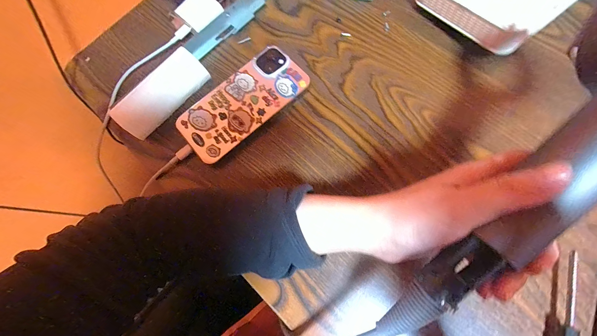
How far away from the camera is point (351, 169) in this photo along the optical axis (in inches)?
9.94

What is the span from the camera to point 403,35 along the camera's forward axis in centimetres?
28.7

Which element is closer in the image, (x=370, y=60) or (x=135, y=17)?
(x=370, y=60)

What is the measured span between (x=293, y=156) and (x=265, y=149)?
0.099 feet

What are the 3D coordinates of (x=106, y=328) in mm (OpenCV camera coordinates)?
(-166, 139, 217)

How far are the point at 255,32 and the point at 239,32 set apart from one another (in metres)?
0.02

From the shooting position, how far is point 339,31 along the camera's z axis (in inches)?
11.58

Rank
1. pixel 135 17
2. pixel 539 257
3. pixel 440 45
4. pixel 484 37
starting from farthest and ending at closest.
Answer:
pixel 135 17 > pixel 440 45 > pixel 484 37 > pixel 539 257

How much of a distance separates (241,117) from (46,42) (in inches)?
7.72

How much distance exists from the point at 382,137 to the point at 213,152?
0.575ft

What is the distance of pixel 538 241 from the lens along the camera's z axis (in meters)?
0.14

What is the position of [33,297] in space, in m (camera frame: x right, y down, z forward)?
(-0.174, 0.085, 0.165)

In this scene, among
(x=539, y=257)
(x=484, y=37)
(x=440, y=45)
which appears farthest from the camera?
(x=440, y=45)

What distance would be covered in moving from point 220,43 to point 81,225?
0.24 meters

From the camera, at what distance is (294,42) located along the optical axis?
11.71 inches

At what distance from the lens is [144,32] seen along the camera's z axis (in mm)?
308

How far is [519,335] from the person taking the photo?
204 mm

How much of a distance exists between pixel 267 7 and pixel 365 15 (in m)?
0.12

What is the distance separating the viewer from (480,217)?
0.14m

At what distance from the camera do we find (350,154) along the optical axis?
25.7cm

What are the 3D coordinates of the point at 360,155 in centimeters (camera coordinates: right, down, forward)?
(6.3, -1.3, 25.6)

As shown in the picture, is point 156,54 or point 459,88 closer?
point 459,88
